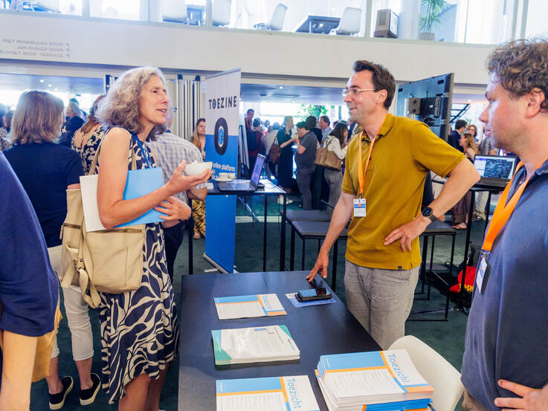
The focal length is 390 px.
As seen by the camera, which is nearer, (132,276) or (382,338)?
(132,276)

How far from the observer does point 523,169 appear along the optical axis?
3.32 feet

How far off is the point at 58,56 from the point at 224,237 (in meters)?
3.86

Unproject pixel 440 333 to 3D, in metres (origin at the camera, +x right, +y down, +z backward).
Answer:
(1.25, 0.96, -2.93)

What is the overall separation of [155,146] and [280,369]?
1806mm

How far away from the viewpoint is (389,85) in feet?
5.78

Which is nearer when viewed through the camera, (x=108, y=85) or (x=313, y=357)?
(x=313, y=357)

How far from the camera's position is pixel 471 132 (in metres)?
6.39

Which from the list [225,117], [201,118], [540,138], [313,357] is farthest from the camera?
[201,118]

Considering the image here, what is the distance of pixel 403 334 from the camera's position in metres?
1.84

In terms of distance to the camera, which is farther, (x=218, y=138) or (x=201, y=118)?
(x=201, y=118)

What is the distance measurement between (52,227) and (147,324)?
0.95 meters

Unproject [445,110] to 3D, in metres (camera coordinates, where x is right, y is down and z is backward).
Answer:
(1.25, -0.69, -2.84)

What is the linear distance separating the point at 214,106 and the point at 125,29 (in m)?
2.74

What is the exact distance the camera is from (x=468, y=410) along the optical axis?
41.5 inches

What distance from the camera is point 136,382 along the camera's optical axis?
144 cm

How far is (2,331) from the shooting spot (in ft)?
2.34

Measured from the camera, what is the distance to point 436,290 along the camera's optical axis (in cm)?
374

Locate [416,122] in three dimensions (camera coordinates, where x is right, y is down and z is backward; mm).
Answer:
(629, -368, -1725)

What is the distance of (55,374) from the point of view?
205 cm

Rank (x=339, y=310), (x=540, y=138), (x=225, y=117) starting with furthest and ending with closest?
(x=225, y=117) → (x=339, y=310) → (x=540, y=138)

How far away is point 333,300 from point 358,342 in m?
0.33

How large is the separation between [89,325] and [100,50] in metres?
4.82
